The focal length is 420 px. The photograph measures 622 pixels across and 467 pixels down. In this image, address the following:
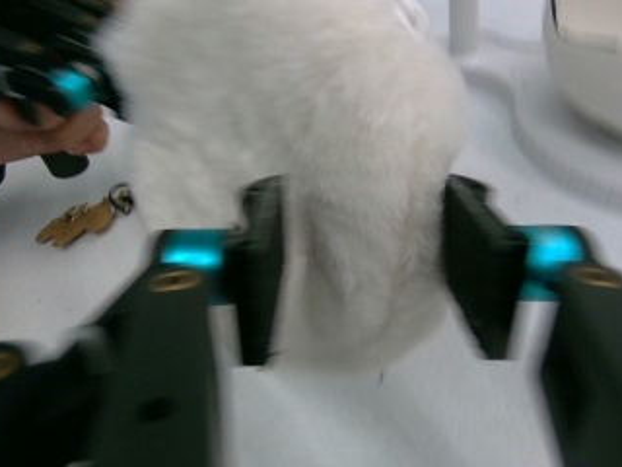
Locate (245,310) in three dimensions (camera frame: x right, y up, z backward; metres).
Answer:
(-0.013, -0.016, -0.089)

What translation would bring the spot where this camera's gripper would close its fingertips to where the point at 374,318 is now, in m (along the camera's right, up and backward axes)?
(0.004, -0.017, -0.006)

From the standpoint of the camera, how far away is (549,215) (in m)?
0.201

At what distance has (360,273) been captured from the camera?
0.114m

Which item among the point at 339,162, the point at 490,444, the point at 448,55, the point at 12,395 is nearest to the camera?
the point at 12,395

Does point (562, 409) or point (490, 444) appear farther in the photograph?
point (490, 444)

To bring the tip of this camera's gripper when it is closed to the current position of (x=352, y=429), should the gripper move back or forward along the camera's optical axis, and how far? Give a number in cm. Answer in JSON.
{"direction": "forward", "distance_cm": 4.4}

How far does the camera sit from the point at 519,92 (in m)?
0.254

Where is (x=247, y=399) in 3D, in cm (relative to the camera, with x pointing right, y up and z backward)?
(-2.6, -6.8, -17.5)

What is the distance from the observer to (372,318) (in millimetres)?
118

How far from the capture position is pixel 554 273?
77mm

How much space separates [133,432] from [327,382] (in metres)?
0.133

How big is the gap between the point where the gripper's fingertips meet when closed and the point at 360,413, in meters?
0.078

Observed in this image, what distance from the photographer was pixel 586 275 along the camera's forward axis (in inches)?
2.89

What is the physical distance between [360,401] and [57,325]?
175 mm

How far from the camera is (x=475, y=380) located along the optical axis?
15.6 centimetres

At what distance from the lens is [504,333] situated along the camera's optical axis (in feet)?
0.287

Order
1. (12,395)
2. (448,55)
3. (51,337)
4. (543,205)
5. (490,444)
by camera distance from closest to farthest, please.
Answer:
1. (12,395)
2. (490,444)
3. (543,205)
4. (51,337)
5. (448,55)

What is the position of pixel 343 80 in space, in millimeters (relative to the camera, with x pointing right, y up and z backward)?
(8, 39, -108)

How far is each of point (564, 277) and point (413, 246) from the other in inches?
1.74

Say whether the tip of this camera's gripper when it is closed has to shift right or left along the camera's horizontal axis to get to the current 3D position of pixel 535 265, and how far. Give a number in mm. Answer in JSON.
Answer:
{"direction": "right", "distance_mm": 31}

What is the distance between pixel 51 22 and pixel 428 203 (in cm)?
19.8

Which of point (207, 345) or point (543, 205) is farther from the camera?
point (543, 205)

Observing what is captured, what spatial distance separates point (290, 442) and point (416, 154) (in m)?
0.116

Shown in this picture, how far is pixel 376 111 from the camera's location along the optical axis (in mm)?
106

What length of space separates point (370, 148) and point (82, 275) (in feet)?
0.731

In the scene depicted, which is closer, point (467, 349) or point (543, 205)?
point (467, 349)
